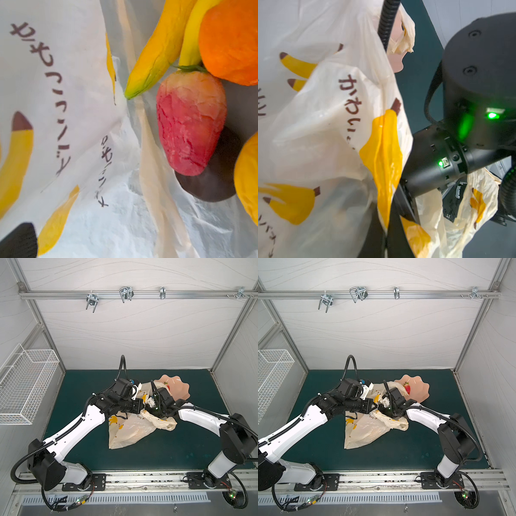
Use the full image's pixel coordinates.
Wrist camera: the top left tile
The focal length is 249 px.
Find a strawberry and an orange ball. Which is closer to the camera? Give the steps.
Strawberry: at (191, 122), depth ≈ 16.5 cm
Orange ball: at (248, 36), depth ≈ 13.5 cm
Depths: 13.5 < 16.5
Closer: orange ball
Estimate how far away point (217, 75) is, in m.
0.16
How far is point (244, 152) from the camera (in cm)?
14.9
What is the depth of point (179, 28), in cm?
19.6
